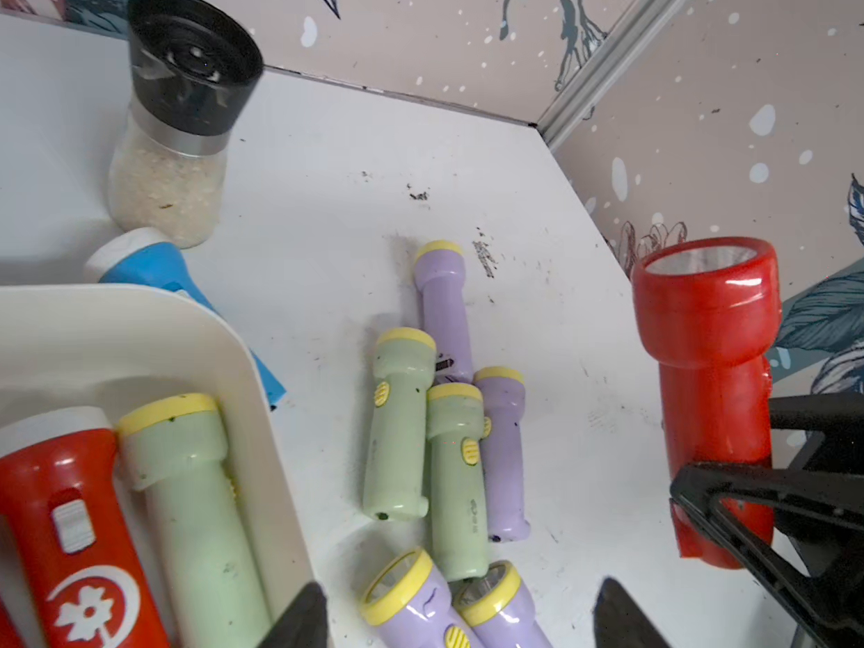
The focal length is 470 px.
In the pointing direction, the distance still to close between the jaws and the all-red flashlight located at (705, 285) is 7.7 cm.
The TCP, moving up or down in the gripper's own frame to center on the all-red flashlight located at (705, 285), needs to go 3.3 cm up.
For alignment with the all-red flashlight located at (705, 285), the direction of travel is right.
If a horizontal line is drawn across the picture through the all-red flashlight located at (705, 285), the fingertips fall below it.
